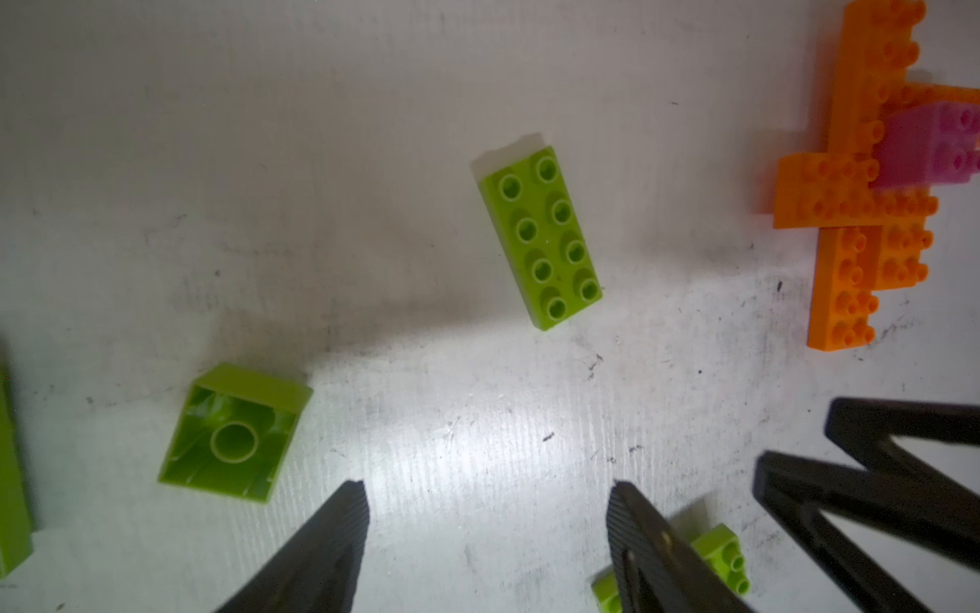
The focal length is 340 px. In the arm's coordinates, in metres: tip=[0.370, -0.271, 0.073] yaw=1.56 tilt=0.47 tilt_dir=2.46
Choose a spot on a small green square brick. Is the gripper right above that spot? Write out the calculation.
Small green square brick: pixel (235, 432)
Where the gripper would land: (449, 417)
Error right in the picture ≈ -0.073 m
Error up in the picture ≈ 0.011 m (measured parallel to the ground, though from here the point appears below the landing spot)
Picture right, in the arm's axes = (cos(yaw), sin(yaw)) = (cos(1.56), sin(1.56)) = (0.011, 1.000)
Picture up, in the arm's axes = (-sin(yaw), cos(yaw)) = (-1.000, 0.011)
Move = error right · picture right + error up · picture up = -0.073 · (0.011, 1.000) + 0.011 · (-1.000, 0.011) = (-0.012, -0.073) m
New position = tip + move = (0.370, -0.271) + (-0.012, -0.073) = (0.358, -0.344) m
Length of the move = √((-0.012)² + (-0.073)²) = 0.074 m
Lined up (within 0.02 m)? 0.074 ≥ 0.02, so no
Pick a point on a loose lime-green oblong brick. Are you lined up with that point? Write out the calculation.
Loose lime-green oblong brick: pixel (542, 237)
Where the gripper would land: (449, 417)
Error right in the picture ≈ 0.035 m
Error up in the picture ≈ 0.071 m
Picture right, in the arm's axes = (cos(yaw), sin(yaw)) = (cos(1.56), sin(1.56)) = (0.011, 1.000)
Picture up, in the arm's axes = (-sin(yaw), cos(yaw)) = (-1.000, 0.011)
Move = error right · picture right + error up · picture up = 0.035 · (0.011, 1.000) + 0.071 · (-1.000, 0.011) = (-0.071, 0.036) m
New position = tip + move = (0.370, -0.271) + (-0.071, 0.036) = (0.299, -0.235) m
Length of the move = √((-0.071)² + 0.036²) = 0.080 m
Lined up (within 0.02 m)? 0.080 ≥ 0.02, so no
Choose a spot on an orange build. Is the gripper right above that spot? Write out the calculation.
Orange build: pixel (848, 212)
Where the gripper would land: (449, 417)
Error right in the picture ≈ 0.185 m
Error up in the picture ≈ 0.084 m
Picture right, in the arm's axes = (cos(yaw), sin(yaw)) = (cos(1.56), sin(1.56)) = (0.011, 1.000)
Picture up, in the arm's axes = (-sin(yaw), cos(yaw)) = (-1.000, 0.011)
Move = error right · picture right + error up · picture up = 0.185 · (0.011, 1.000) + 0.084 · (-1.000, 0.011) = (-0.082, 0.186) m
New position = tip + move = (0.370, -0.271) + (-0.082, 0.186) = (0.288, -0.085) m
Length of the move = √((-0.082)² + 0.186²) = 0.203 m
Lined up (within 0.02 m)? 0.203 ≥ 0.02, so no
